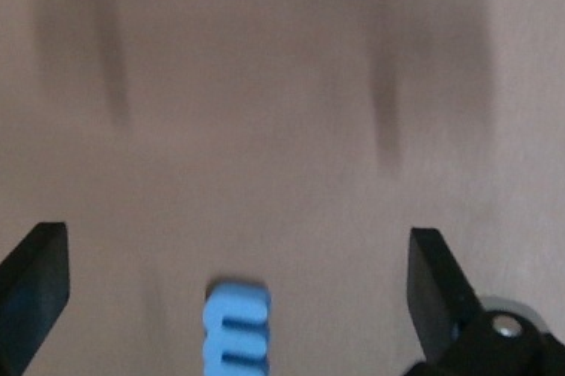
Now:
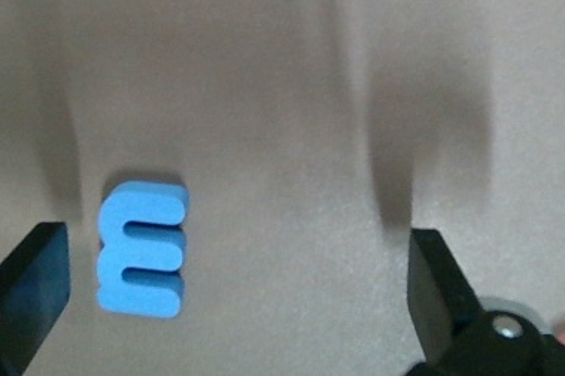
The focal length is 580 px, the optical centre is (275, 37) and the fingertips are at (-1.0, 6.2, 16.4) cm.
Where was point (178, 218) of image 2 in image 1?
[262, 317]
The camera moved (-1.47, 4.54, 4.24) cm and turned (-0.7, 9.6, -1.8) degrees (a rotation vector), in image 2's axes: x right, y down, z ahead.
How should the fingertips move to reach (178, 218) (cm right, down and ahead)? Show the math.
Match in image 1: (262, 317)
Lens distortion: small
Corrected for the turn = (262, 317) rotated by (0.7, -9.6, 1.8) degrees = (155, 312)
Parallax in y = 312 - 218 = 94 px
Pixels from centre = 312 - 37 = 275 px
Depth = (focal length * move down - pixels from centre * move ahead) / parallax = (580 * 4.54 - 275 * 4.24) / 94 = (2633.2 - 1166) / 94 = 1467.2 / 94 = 15.6 cm
Right of the camera = (x - centre x) * depth / focal length = (178 - 275) * 15.6 / 580 = -2.6 cm
Down from the camera = (y - centre y) * depth / focal length = (218 - 37) * 15.6 / 580 = 4.9 cm
Offset = (right, down, depth) - fingertips = (-2.6, 4.9, 15.6) - (-1.0, 6.2, 16.4) = (-1.6, -1.3, -0.8) cm
Between the fingers? maybe
